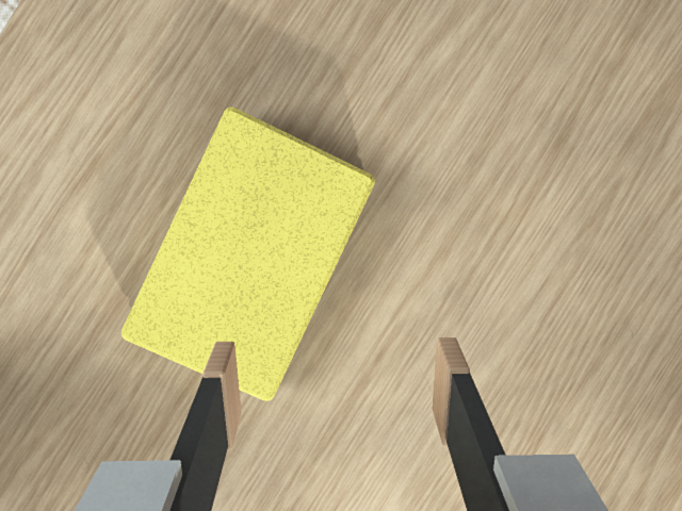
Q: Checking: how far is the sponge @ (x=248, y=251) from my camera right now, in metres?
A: 0.206 metres
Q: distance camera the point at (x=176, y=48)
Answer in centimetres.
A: 22.4 centimetres
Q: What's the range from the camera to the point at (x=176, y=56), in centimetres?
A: 22.4 centimetres
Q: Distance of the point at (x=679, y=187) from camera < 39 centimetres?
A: yep
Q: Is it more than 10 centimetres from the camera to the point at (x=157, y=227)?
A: yep
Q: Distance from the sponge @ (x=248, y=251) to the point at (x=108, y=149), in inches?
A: 3.1 inches
